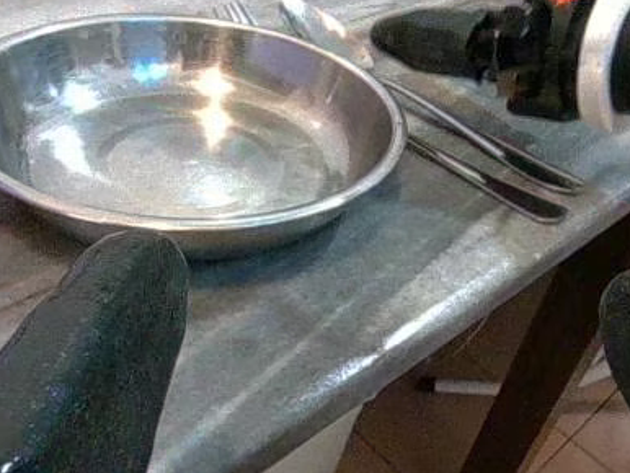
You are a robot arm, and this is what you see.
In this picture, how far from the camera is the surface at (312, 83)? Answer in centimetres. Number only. 29.1
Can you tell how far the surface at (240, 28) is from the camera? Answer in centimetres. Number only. 29.4
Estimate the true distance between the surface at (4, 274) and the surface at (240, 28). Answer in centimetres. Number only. 15.2
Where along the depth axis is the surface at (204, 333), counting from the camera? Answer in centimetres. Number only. 19.3
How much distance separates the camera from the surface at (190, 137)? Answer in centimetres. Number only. 26.8
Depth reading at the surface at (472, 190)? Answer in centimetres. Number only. 27.3
